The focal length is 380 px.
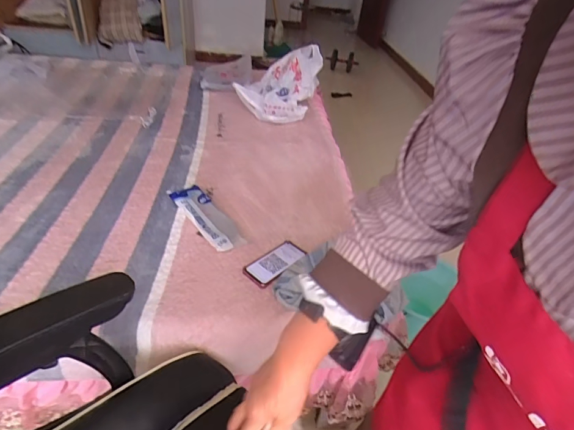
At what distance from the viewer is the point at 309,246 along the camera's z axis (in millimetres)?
1025

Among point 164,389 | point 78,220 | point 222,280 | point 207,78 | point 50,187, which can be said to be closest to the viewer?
point 164,389

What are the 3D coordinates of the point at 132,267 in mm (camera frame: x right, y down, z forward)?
(-378, 129, 920)

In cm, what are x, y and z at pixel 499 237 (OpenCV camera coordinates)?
(13.7, 1.4, 24.3)

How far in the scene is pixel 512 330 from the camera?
242 mm

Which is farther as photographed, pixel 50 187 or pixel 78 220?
pixel 50 187

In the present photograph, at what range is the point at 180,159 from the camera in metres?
1.371

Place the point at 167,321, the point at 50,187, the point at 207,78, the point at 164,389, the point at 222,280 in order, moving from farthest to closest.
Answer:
1. the point at 207,78
2. the point at 50,187
3. the point at 222,280
4. the point at 167,321
5. the point at 164,389

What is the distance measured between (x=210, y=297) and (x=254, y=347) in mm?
153

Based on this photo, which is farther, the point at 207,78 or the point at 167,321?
the point at 207,78

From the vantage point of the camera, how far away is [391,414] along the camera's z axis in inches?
24.23

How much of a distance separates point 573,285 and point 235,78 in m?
2.319

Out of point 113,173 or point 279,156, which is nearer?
point 113,173

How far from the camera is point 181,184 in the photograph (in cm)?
126.0

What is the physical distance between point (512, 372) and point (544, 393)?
26mm

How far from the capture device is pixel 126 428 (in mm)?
601

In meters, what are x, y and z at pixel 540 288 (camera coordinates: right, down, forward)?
(0.146, 0.042, 0.216)

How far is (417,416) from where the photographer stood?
0.591m

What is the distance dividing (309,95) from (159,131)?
746 mm

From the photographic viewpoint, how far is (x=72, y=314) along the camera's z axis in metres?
0.528

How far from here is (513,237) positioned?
0.237 m

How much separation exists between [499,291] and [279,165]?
119.9 centimetres

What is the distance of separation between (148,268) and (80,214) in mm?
329
